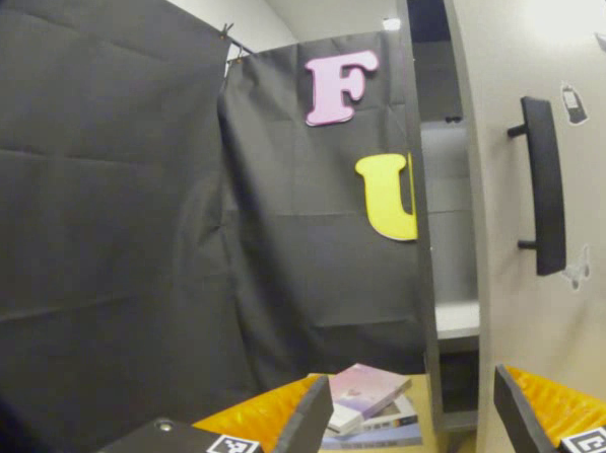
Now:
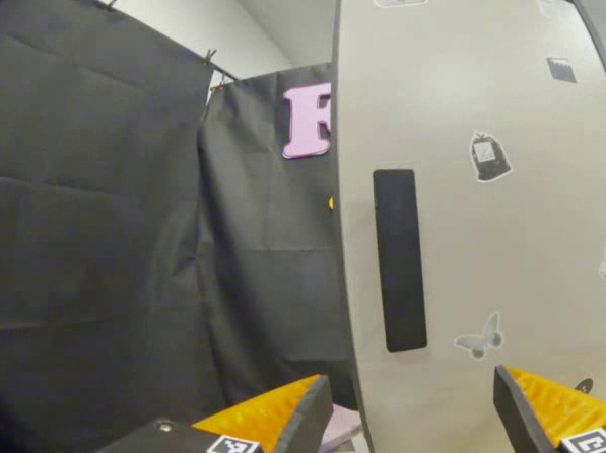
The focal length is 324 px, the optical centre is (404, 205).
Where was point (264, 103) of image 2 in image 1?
[285, 74]
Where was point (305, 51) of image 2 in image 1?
[313, 28]
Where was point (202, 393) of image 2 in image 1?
[229, 368]
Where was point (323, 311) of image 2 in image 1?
[353, 275]
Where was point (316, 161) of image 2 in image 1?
[341, 128]
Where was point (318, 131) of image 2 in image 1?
[341, 99]
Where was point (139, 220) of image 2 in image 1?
[163, 190]
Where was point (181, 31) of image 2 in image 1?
[197, 8]
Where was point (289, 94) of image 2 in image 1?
[311, 65]
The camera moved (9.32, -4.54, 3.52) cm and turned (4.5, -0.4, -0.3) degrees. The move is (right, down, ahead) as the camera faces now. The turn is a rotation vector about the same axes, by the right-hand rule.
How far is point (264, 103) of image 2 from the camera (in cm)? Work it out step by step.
Match in image 1: (285, 74)
Lens distortion: too large to triangulate
Depth by eye ~ 113.5 cm
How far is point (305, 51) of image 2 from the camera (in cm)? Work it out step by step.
Match in image 1: (313, 28)
Lens distortion: too large to triangulate
Depth by eye ~ 257.6 cm
